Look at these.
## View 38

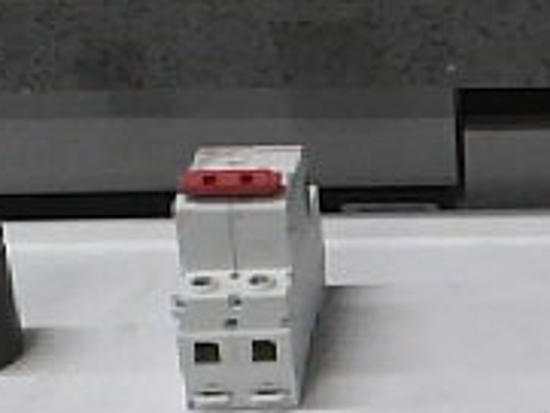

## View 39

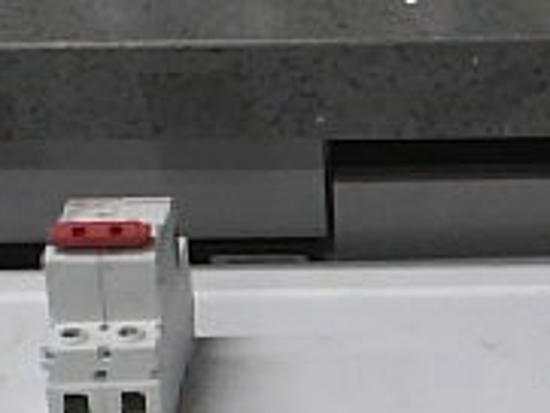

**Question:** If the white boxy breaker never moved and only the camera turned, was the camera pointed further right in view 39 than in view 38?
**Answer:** Yes

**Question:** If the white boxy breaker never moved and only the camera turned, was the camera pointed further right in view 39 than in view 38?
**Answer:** Yes

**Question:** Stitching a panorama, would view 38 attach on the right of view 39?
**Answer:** No

